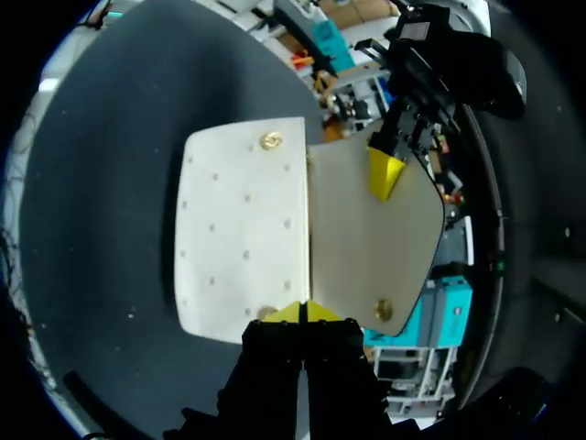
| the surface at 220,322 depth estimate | 14.4 cm |
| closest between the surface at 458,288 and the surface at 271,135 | The surface at 271,135 |
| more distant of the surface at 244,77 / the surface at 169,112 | The surface at 244,77 |
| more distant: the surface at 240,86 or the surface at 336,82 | The surface at 336,82 |
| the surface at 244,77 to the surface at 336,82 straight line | 339.5 cm |
